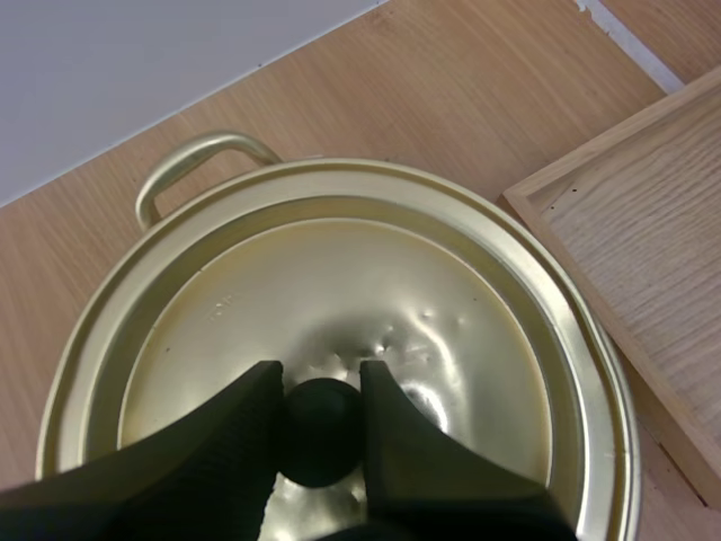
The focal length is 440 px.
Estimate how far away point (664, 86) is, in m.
0.243
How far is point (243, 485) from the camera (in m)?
0.092
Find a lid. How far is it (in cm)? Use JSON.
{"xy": [321, 265], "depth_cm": 14.3}
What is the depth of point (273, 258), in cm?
14.4
